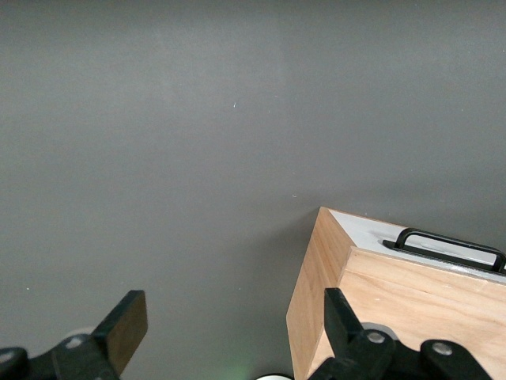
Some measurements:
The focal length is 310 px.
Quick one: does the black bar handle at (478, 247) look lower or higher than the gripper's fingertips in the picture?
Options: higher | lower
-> higher
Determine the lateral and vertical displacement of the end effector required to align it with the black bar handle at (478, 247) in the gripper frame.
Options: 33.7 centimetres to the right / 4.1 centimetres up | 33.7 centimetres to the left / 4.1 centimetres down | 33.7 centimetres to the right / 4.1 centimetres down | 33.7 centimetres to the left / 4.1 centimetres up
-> 33.7 centimetres to the right / 4.1 centimetres down
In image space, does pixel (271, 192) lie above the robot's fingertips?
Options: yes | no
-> yes
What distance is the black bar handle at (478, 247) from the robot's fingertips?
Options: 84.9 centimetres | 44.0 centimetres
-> 44.0 centimetres
